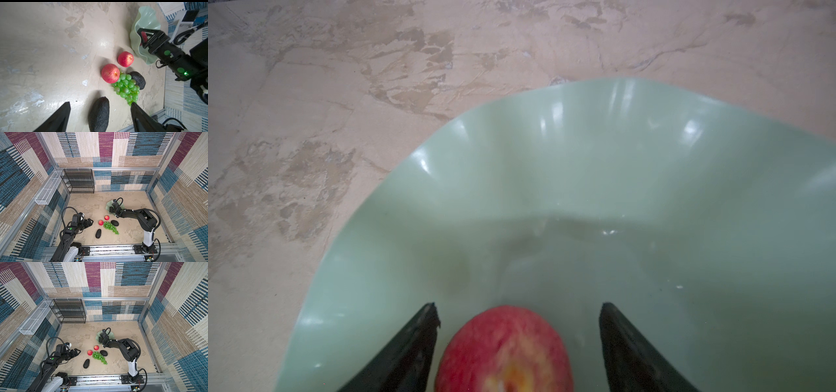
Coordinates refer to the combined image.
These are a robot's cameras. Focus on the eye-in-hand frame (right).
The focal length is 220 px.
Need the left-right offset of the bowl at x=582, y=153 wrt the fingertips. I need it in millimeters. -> My estimate is 33 millimeters right.
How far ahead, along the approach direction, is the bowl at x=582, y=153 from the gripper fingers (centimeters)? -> The bowl at x=582, y=153: 4 centimeters.
